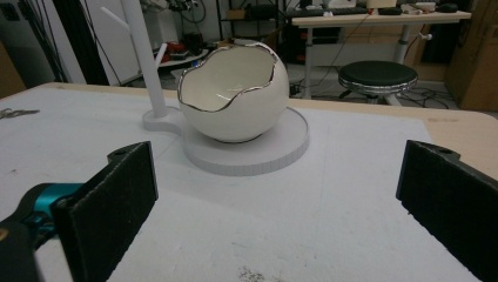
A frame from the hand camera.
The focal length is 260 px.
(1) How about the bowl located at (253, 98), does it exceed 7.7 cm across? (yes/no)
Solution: yes
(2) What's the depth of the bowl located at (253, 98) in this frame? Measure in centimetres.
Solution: ~25.7 cm
